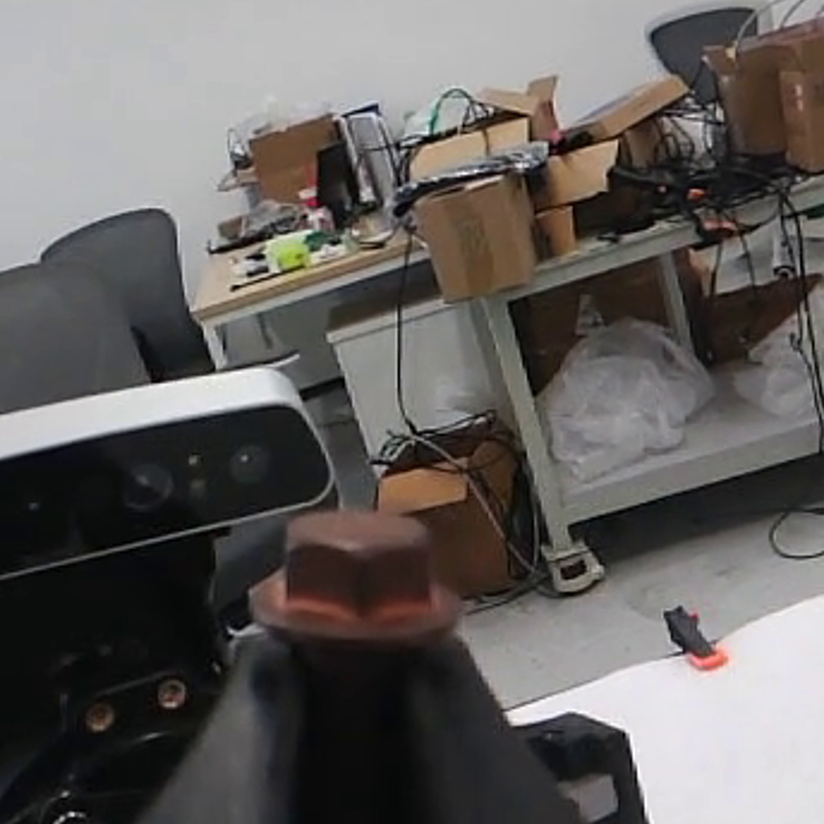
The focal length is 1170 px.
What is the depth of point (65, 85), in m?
3.539
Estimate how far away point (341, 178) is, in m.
3.356
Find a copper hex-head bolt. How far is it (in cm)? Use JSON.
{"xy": [358, 578], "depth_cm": 10.5}
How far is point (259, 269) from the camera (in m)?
2.980
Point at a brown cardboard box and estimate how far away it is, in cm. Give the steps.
Pixel: (475, 226)
Opposite edges: (464, 185), (497, 290)
Span in the image = √((497 - 464)² + (290 - 185)²) = 110 px
Real span ≈ 19.7 cm
Distance = focal length · real span / span in the image = 1170 · 19.7 / 110 = 209.5 cm
